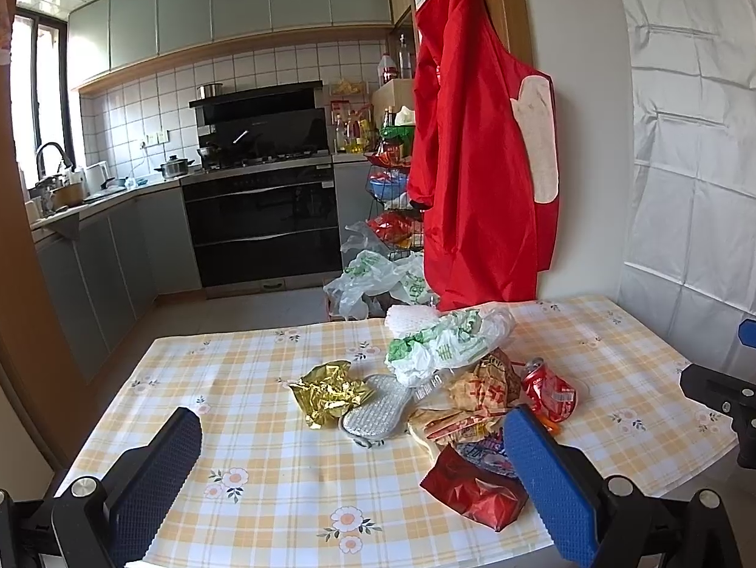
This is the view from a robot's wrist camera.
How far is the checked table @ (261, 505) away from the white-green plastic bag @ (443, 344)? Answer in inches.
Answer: 13.1 inches.
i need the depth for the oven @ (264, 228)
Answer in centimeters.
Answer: 215.6 centimeters.
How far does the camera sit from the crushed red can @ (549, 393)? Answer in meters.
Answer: 0.497 meters.
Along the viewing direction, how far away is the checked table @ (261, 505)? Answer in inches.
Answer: 16.7 inches.
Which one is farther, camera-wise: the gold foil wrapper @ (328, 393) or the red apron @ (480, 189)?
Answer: The red apron.
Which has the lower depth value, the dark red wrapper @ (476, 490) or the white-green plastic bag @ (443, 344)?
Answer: The dark red wrapper.
